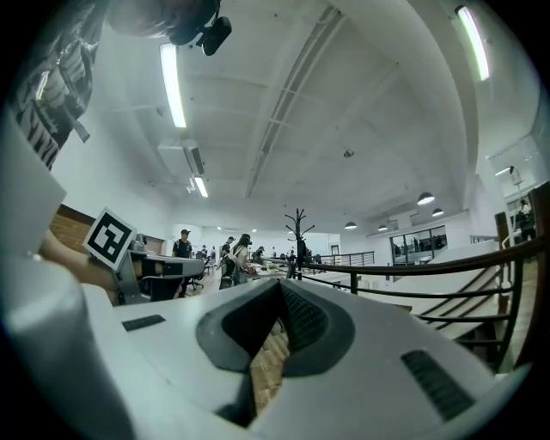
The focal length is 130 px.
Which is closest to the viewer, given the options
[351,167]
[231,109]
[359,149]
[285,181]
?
[231,109]

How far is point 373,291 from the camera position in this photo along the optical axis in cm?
95.4

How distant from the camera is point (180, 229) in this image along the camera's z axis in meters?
4.575

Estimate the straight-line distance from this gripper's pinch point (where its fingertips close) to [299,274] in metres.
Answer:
1.517

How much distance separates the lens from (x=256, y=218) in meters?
5.266

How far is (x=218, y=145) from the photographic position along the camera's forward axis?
2.633 meters

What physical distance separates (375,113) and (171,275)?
3438 millimetres

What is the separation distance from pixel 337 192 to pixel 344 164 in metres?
1.690

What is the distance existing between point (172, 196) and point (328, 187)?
626.5cm

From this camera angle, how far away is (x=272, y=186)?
4846 millimetres

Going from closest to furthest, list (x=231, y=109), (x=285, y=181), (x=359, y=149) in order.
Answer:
(x=231, y=109) → (x=359, y=149) → (x=285, y=181)

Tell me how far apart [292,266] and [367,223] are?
6.125m

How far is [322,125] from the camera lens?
7.746ft

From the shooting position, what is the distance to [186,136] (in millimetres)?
2162

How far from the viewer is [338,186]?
460.2 centimetres

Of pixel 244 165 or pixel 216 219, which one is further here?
pixel 216 219

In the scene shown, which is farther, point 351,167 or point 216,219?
point 216,219

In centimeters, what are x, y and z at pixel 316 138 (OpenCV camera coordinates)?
(86.4, -180.3, 272.1)

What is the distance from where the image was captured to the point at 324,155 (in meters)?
3.194

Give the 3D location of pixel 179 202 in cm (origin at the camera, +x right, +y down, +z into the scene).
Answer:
(-410.0, -52.0, 444.7)

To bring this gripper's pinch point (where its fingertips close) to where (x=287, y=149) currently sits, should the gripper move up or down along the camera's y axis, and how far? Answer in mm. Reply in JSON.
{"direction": "up", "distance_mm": 1733}

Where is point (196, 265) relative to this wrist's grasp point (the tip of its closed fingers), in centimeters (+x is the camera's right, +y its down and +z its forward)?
(-13.9, 3.5, 8.8)

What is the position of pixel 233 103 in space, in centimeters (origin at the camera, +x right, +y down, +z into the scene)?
(-81.8, -195.9, 176.5)

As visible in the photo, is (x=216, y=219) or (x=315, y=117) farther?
(x=216, y=219)

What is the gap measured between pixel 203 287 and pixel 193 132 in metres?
4.366

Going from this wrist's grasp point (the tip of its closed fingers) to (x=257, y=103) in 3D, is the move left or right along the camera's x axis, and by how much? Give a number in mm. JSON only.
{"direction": "left", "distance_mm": 390}

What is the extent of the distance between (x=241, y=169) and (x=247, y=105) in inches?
78.44
